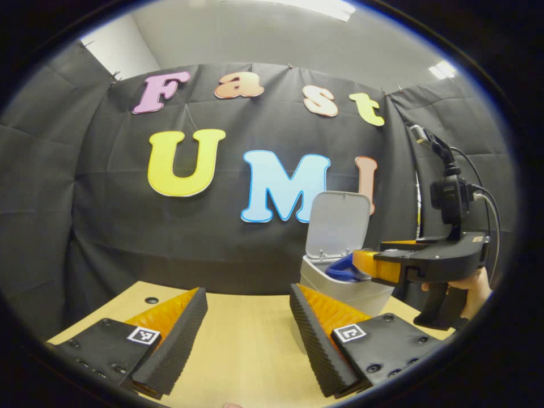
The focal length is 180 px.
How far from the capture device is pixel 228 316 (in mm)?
550

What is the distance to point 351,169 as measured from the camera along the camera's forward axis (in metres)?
0.883

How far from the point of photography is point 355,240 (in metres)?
0.545

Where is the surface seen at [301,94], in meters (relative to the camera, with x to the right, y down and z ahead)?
(0.195, -0.710, 0.866)

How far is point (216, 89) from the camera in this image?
0.768 m

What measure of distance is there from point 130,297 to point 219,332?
44.3 centimetres

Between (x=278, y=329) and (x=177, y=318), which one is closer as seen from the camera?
(x=177, y=318)

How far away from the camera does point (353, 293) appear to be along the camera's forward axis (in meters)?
0.290

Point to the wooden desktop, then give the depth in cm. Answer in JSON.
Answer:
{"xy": [241, 340], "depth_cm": 41.2}

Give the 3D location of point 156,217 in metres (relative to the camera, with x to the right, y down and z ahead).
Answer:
(-0.509, 0.065, 0.683)

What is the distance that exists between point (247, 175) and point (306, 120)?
47.2 centimetres

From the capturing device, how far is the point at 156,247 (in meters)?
0.678

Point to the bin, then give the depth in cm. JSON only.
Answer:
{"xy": [344, 290], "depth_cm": 28.8}

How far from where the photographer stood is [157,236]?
2.237 feet

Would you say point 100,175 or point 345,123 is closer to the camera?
point 100,175

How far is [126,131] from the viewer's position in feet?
2.147

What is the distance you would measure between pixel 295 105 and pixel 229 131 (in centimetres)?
40.9

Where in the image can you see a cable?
(489, 209)

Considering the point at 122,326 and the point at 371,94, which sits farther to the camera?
the point at 371,94

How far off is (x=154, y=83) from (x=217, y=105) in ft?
1.708
